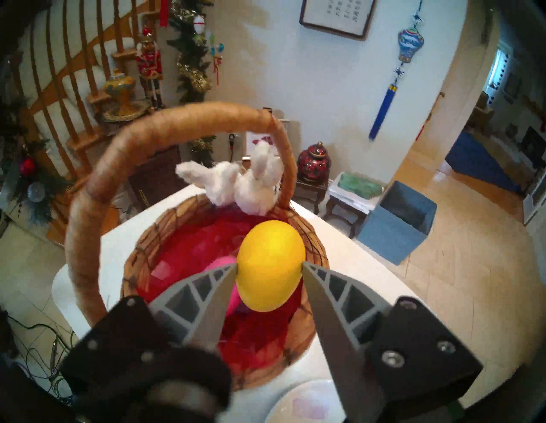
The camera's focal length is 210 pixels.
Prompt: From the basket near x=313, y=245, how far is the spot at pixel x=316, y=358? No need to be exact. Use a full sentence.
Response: The distance from the basket near x=313, y=245 to the spot at pixel x=316, y=358 is 163 millimeters.

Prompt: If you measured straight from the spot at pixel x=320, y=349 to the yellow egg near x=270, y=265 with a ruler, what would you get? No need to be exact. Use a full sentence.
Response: The yellow egg near x=270, y=265 lies at a distance from the spot at pixel x=320, y=349 of about 237 millimeters.

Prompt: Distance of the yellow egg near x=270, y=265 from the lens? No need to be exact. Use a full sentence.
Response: The scene depth at the yellow egg near x=270, y=265 is 117 millimeters.

